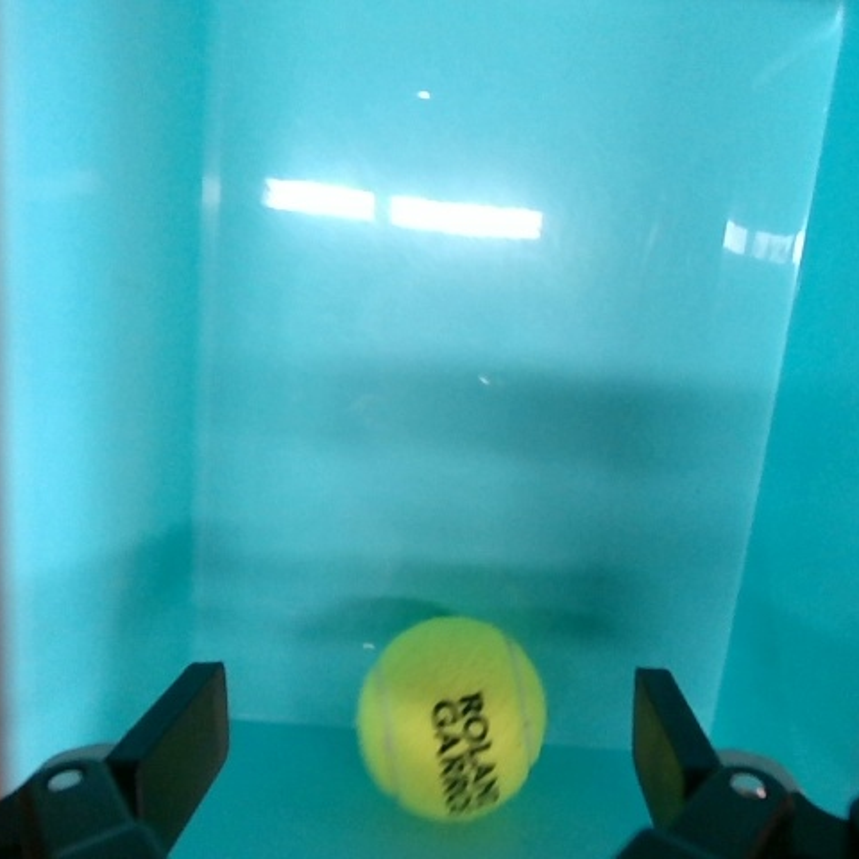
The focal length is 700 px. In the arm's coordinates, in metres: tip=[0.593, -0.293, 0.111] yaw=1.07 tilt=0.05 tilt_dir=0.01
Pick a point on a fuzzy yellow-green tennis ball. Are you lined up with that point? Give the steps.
Fuzzy yellow-green tennis ball: pixel (451, 716)
Spot straight below the gripper: (444, 541)
Gap right in the picture ≈ 0.003 m
Gap up in the picture ≈ -0.044 m
Picture right, in the arm's axes = (cos(yaw), sin(yaw)) = (cos(1.07), sin(1.07)) = (0.480, 0.877)
Picture up, in the arm's axes = (-sin(yaw), cos(yaw)) = (-0.877, 0.480)
Move = gap right * picture right + gap up * picture up = 0.003 * (0.480, 0.877) + (-0.044) * (-0.877, 0.480) = (0.040, -0.018) m
Target = tip + move = (0.593, -0.293) + (0.040, -0.018) = (0.633, -0.311) m
Distance to move = sqrt(0.040^2 + (-0.018)^2) = 0.044 m
Lined up (within 0.02 m)? 0.044 >= 0.02, so no
